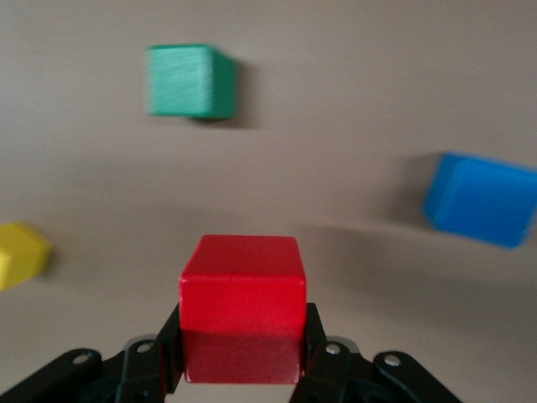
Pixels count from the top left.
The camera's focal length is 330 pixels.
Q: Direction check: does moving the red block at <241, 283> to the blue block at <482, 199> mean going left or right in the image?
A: right
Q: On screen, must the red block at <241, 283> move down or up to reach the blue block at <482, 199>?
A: up
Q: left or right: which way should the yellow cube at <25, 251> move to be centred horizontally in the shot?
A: right
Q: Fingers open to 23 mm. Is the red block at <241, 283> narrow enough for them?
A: no
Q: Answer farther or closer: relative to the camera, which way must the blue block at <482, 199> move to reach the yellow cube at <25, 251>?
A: farther
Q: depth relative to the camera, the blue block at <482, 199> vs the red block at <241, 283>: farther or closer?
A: farther
